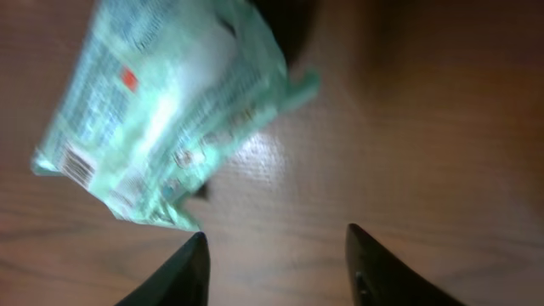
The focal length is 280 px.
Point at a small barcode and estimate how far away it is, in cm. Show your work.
Location: (76, 168)
Edges: (63, 158), (92, 176)
Apparent size = √((92 - 63)² + (176 - 158)²) = 34 px
Actual size ≈ 1.4 cm
Depth = focal length · actual size / apparent size = 280 · 1.4 / 34 = 11.5 cm
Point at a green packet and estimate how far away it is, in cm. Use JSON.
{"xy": [180, 84], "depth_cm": 8.4}
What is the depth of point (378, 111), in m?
0.123
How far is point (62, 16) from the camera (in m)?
0.104
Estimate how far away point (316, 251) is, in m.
0.181
